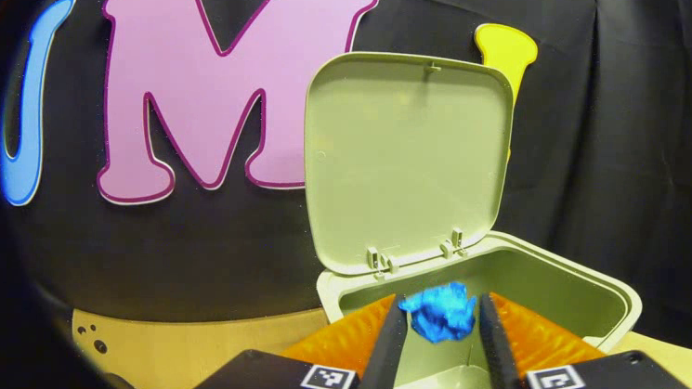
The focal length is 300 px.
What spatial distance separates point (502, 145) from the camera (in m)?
0.266

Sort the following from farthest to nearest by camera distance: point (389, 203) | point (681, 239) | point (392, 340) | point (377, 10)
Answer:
1. point (681, 239)
2. point (377, 10)
3. point (389, 203)
4. point (392, 340)

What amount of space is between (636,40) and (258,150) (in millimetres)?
949

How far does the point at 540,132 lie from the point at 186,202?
63.4cm

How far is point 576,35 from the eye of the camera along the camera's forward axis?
17.98 inches

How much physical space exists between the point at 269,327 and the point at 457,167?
45.0 centimetres

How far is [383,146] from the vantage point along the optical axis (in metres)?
0.223

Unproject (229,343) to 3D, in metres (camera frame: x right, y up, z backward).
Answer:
(-0.234, -0.301, -0.449)

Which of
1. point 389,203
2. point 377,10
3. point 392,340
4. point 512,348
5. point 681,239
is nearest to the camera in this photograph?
point 512,348

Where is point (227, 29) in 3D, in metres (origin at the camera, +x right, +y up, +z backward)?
(-0.153, 0.198, -0.272)

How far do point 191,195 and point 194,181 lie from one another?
20mm

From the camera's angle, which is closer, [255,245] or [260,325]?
[255,245]

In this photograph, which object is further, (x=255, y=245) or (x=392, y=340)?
(x=255, y=245)

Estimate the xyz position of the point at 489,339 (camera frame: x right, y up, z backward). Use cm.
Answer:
(5.0, -6.6, -9.4)

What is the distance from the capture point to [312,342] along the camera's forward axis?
10.0 centimetres

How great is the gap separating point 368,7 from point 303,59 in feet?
0.375

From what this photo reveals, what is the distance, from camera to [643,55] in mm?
399

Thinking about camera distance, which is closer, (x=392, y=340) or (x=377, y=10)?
(x=392, y=340)

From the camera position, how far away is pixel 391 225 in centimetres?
25.0

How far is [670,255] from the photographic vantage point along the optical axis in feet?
1.376

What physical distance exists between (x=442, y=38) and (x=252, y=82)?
0.273 metres

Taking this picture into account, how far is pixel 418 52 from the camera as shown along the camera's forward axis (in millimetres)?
356

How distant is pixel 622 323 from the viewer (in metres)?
0.117
